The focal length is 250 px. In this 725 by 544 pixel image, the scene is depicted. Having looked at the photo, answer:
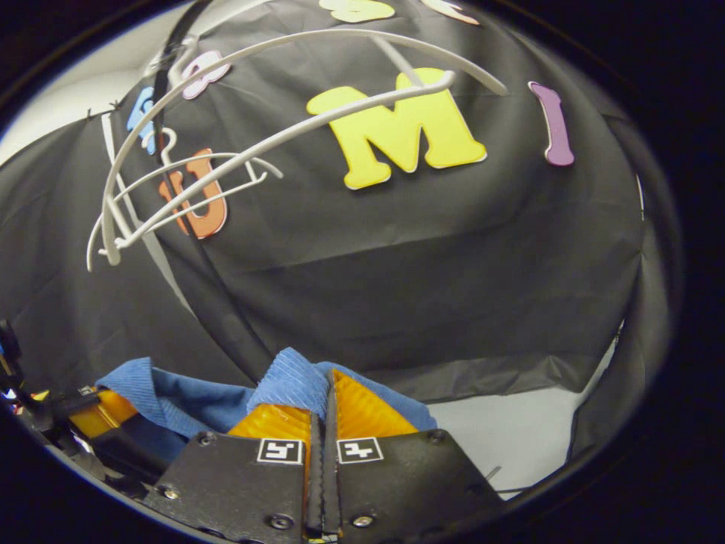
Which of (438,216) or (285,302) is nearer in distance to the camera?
(438,216)

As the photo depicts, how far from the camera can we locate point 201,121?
1.524ft

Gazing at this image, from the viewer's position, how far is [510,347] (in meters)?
0.82

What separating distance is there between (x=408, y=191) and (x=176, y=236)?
0.82 meters

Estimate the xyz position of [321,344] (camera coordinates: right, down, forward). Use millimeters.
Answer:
(-154, 323, 891)

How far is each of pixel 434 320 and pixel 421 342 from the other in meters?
0.13

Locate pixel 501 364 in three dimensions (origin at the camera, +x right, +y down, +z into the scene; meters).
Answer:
(0.644, 0.451, 0.881)

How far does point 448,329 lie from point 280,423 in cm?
79.4

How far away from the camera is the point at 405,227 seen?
59.1cm

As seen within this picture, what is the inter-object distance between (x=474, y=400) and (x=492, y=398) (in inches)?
3.81

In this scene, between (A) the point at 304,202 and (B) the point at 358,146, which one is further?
(A) the point at 304,202

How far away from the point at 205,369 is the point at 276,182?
3.037 feet

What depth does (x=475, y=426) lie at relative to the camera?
0.79 meters

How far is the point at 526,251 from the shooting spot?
0.59m

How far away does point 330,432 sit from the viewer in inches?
2.91

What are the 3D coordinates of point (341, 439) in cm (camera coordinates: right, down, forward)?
(-0.4, 7.0, 6.9)

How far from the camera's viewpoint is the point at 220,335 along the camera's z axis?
0.94m

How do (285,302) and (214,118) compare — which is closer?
(214,118)

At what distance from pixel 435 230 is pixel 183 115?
86.6cm

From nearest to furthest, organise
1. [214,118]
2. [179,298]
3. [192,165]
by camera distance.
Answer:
[214,118], [192,165], [179,298]

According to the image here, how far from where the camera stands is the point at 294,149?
1.662ft

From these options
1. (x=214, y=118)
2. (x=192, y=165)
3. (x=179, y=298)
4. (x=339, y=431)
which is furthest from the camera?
(x=179, y=298)

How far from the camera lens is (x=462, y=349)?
84.4 centimetres
